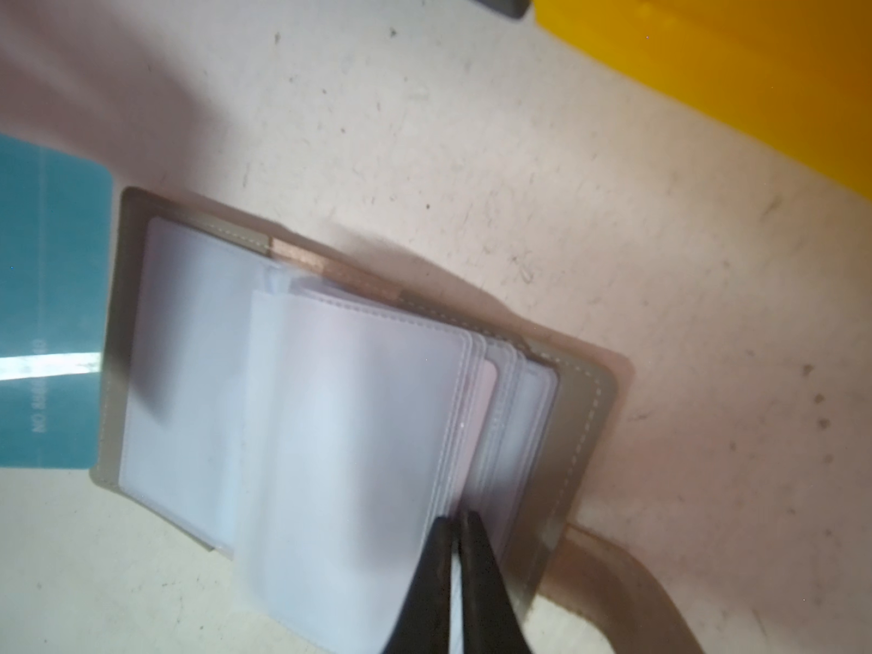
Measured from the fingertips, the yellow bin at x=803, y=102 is 10.1 centimetres away.
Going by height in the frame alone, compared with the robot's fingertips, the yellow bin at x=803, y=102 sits higher.
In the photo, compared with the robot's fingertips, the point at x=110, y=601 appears lower.
